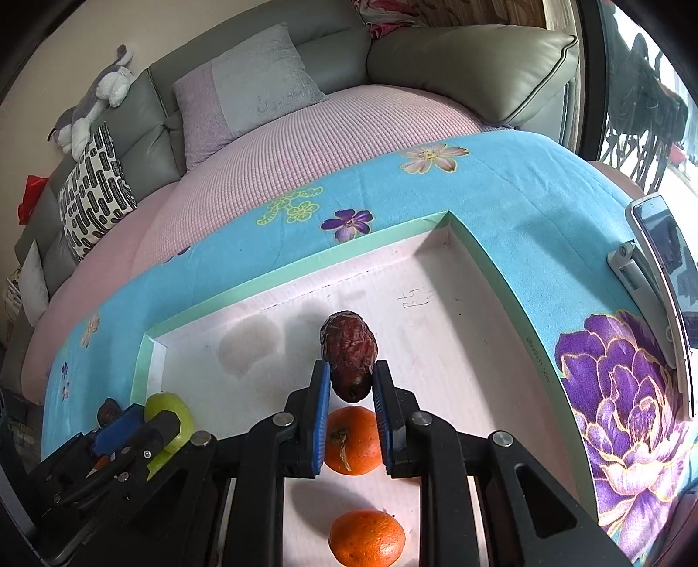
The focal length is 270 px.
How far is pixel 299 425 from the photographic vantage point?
0.259 feet

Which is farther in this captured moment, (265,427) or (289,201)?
(289,201)

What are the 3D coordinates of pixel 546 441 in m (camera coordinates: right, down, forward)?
(0.106, 0.075, 0.098)

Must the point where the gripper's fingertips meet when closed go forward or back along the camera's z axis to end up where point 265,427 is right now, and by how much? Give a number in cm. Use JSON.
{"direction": "back", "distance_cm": 5.6}

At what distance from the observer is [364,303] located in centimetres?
18.4

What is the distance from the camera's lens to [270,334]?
192mm

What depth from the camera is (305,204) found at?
0.900ft

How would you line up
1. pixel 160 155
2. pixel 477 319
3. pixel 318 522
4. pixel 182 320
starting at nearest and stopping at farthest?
pixel 318 522 → pixel 477 319 → pixel 182 320 → pixel 160 155

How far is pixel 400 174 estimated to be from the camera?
257 mm

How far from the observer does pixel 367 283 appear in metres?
0.192

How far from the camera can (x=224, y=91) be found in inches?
18.64

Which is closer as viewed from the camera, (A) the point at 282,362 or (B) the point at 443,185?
(A) the point at 282,362

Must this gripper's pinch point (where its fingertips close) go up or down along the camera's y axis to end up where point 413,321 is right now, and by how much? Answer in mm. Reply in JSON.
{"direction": "up", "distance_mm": 23}

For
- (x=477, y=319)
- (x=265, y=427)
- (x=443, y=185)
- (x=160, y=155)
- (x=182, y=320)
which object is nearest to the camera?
(x=265, y=427)

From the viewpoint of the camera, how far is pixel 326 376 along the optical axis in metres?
0.109

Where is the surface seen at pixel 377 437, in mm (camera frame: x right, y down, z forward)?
(14, 62, 110)

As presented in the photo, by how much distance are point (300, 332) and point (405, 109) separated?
404mm

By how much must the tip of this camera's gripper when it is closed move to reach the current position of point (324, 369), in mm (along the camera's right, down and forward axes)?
(-11, -7, -17)

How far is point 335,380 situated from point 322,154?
33.4 cm

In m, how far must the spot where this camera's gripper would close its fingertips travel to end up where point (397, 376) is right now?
0.035

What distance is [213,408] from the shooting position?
17.1 cm

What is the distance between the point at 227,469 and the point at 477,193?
262 millimetres

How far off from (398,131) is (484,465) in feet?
1.332

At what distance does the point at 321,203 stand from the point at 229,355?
17.5 cm

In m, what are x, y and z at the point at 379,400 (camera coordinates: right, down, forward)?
(0.012, 0.036, 0.092)

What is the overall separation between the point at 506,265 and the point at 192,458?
0.656 feet

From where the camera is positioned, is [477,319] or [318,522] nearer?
[318,522]
